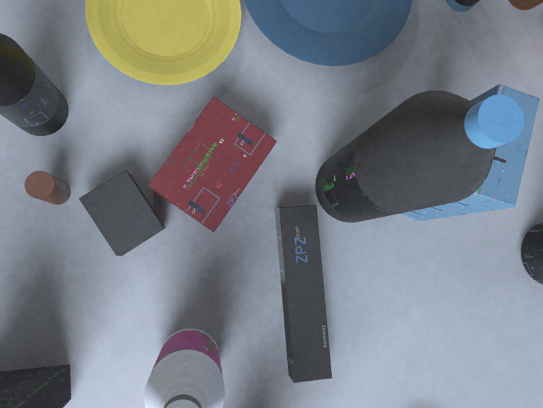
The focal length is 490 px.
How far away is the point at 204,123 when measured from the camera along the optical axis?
536 mm

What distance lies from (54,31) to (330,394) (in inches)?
20.93

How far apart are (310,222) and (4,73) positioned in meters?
0.331

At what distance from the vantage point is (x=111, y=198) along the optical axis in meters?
0.525

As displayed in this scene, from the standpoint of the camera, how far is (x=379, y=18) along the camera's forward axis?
622mm

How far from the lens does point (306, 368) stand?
541 mm

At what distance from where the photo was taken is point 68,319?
0.546 meters

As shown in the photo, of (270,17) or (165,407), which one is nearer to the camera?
(165,407)

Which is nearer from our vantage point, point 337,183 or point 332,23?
point 337,183

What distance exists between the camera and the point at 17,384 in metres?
0.466

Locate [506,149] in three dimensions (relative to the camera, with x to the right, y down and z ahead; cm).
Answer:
(20.6, -4.7, 43.2)

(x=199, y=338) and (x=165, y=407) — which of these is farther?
(x=199, y=338)

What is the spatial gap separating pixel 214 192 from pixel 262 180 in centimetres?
8.1

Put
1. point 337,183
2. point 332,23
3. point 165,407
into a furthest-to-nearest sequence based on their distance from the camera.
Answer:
1. point 332,23
2. point 337,183
3. point 165,407

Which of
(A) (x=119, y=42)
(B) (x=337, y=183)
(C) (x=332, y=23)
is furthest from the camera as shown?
(C) (x=332, y=23)

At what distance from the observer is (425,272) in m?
0.608

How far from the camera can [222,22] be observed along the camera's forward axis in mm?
592

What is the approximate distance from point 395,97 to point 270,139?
7.44 inches

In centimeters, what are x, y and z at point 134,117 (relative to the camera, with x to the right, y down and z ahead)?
(-16.0, -10.1, 57.8)

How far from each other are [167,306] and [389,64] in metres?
0.403

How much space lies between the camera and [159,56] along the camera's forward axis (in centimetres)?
58.5

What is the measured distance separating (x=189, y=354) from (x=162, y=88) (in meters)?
0.320

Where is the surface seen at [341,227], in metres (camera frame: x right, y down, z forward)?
(0.085, 0.028, 0.599)
